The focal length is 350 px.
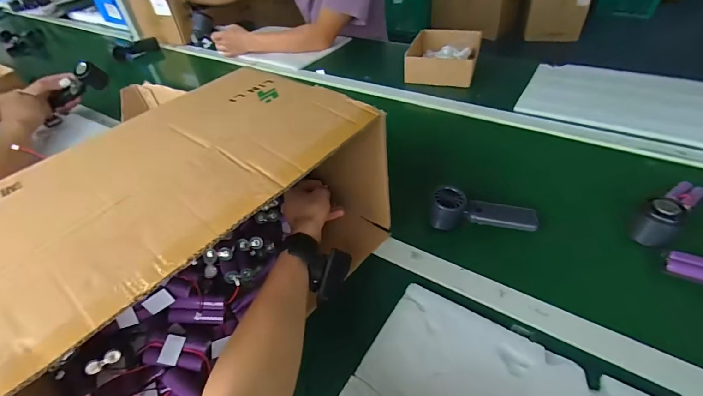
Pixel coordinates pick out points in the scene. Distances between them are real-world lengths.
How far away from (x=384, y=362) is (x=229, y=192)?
25.4 cm

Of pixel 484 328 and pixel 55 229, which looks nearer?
pixel 55 229

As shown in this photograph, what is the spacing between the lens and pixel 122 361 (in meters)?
0.393

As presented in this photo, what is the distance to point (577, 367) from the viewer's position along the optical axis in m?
0.375

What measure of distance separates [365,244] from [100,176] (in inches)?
14.67

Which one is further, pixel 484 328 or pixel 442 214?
pixel 442 214

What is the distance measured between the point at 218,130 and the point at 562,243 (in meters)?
0.957

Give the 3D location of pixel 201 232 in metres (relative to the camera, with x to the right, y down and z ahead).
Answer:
(-0.126, 0.029, 0.293)

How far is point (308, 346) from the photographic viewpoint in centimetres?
42.7

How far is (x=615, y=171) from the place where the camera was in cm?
72.5

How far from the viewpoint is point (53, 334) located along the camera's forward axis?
23.8cm

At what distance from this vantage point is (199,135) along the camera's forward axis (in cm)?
38.2

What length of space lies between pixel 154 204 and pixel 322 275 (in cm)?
19.5

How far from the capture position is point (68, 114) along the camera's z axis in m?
0.894

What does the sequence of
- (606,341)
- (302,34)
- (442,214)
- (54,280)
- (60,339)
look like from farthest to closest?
(302,34)
(442,214)
(606,341)
(54,280)
(60,339)

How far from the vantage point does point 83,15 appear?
171.2cm

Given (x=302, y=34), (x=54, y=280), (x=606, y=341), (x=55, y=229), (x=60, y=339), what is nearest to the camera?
(x=60, y=339)

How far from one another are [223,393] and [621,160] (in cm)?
79.6

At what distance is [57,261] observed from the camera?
280mm

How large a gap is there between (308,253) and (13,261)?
26.4 cm

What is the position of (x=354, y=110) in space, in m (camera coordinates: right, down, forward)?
(0.003, -0.102, 0.407)

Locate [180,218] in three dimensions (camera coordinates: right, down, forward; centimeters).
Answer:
(-15.0, 1.8, 30.5)

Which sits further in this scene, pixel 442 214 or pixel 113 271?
pixel 442 214
